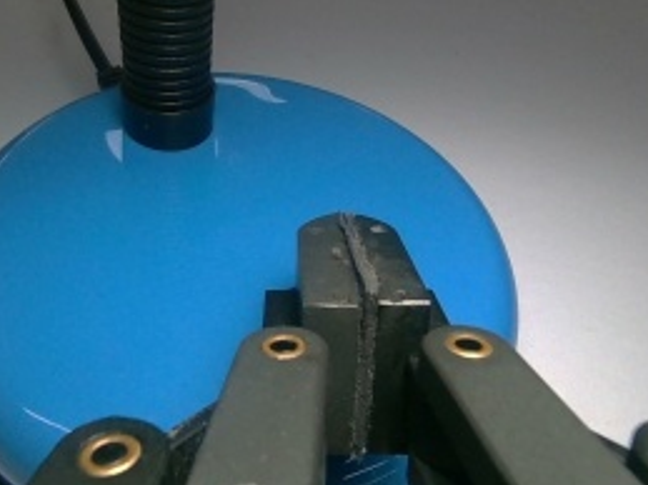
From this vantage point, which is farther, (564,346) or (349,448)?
(564,346)

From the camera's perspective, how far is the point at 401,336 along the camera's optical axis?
79 mm

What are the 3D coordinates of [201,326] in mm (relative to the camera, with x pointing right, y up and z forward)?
(-25, -17, 108)

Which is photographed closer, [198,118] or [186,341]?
[186,341]

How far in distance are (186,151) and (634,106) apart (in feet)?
0.686

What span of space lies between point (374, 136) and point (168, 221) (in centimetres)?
6.6

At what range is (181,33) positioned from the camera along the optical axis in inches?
4.88

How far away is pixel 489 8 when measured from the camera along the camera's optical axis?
299mm

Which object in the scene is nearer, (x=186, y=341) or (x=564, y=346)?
(x=186, y=341)

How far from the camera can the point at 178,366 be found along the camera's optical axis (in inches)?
3.99

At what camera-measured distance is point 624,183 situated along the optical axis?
0.685ft

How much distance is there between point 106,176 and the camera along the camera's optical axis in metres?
0.131

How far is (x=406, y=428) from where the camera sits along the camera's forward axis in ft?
0.261

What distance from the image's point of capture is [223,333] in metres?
0.107

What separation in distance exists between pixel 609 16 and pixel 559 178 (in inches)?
6.62

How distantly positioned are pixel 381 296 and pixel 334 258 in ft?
0.049

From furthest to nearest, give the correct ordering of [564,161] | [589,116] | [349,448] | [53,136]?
[589,116], [564,161], [53,136], [349,448]

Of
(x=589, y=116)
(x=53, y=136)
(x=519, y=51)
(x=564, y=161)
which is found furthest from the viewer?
(x=519, y=51)

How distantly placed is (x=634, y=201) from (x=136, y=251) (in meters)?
0.175

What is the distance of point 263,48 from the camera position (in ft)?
0.773

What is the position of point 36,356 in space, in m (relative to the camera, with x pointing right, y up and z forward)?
(-0.054, -0.021, 0.098)

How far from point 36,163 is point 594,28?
292 mm

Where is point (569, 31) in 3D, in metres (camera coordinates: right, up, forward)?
(0.127, 0.110, 0.295)
